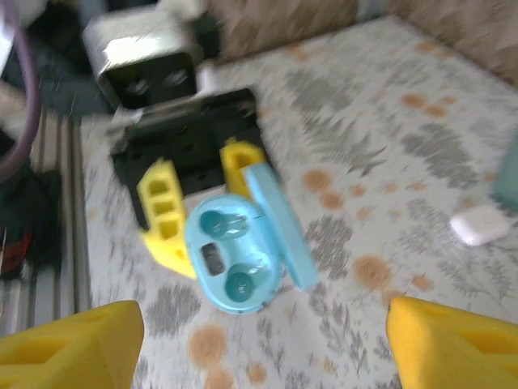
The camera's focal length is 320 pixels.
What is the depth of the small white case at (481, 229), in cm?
36.3
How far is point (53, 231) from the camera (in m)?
0.43
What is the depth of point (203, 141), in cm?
19.7
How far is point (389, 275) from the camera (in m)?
0.35
